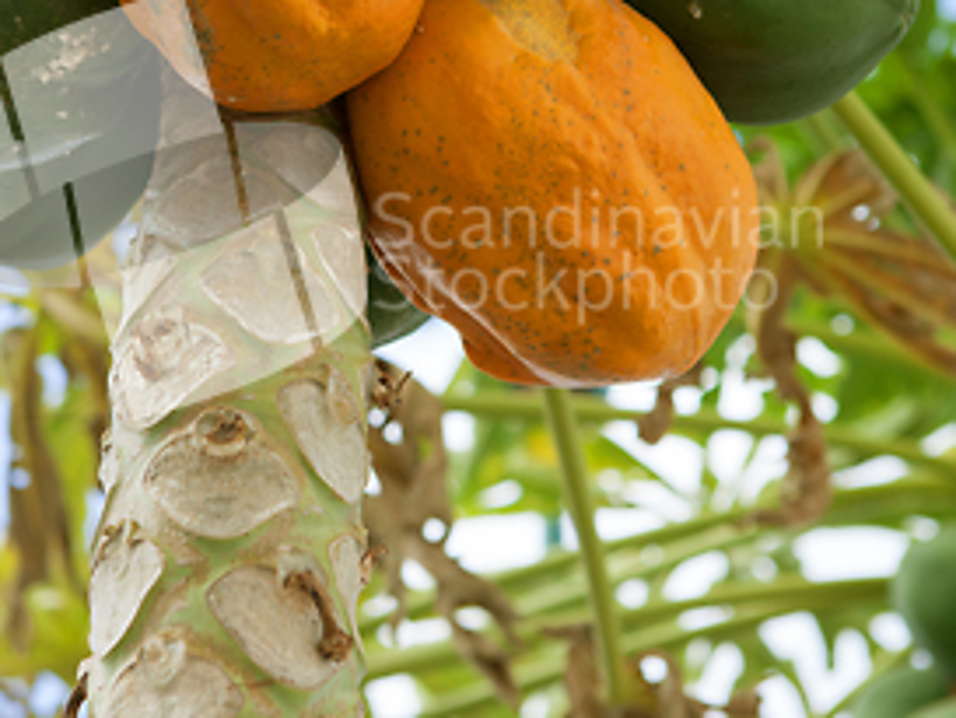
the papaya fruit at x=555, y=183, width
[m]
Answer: 0.144 m
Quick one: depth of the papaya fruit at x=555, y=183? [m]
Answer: Its depth is about 0.890 m.
